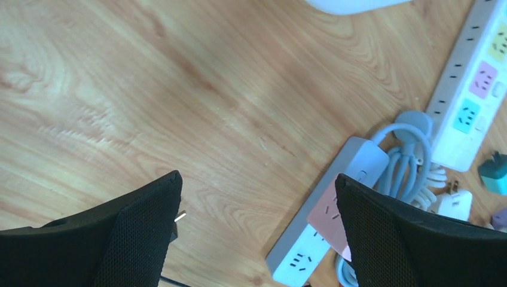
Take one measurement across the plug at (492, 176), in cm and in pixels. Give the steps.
Physical span ≈ 5.4 cm
Opposite edges: (492, 155), (492, 192)
Span in the image = 192 - 155 = 37 px
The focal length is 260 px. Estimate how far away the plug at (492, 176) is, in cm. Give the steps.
Depth = focal length * physical span / span in the image = 260 * 5.4 / 37 = 37.9 cm
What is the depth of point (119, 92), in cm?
19.8
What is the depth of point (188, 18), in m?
0.200
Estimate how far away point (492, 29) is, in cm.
26.8
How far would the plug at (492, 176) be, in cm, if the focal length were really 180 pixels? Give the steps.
Depth = focal length * physical span / span in the image = 180 * 5.4 / 37 = 26.3 cm
